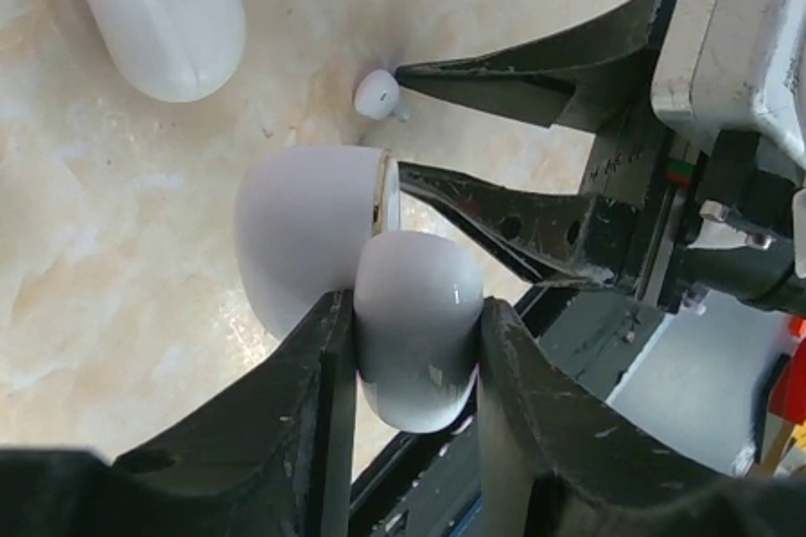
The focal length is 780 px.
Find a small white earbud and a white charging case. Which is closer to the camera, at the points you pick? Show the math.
Small white earbud: at (376, 92), depth ≈ 28.9 cm
White charging case: at (415, 334), depth ≈ 12.5 cm
Depths: 12.5 < 28.9
Closer: white charging case
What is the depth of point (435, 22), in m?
0.311
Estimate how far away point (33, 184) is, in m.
0.208
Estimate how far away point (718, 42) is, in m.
0.155
